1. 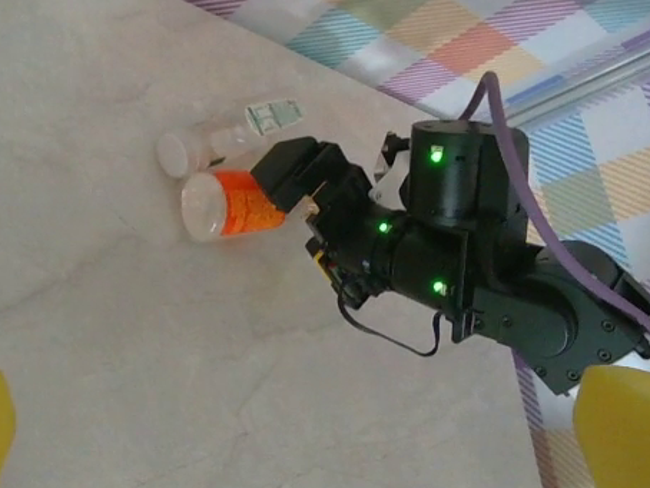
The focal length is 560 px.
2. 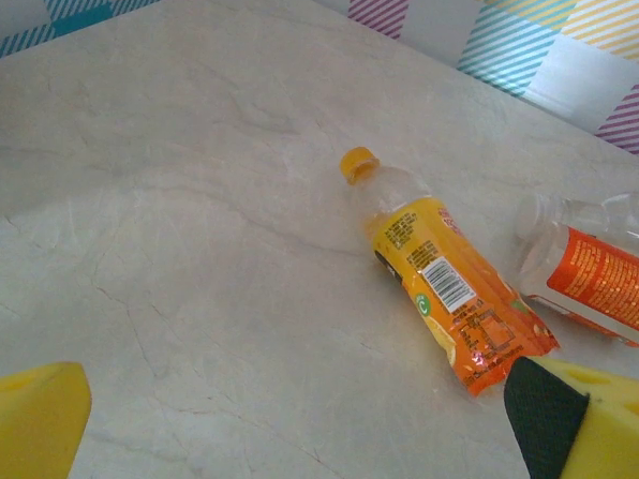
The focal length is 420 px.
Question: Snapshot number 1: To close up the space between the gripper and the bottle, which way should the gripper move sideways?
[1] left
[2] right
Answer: 1

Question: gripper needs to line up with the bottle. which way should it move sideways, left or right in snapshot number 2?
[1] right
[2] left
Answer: 1

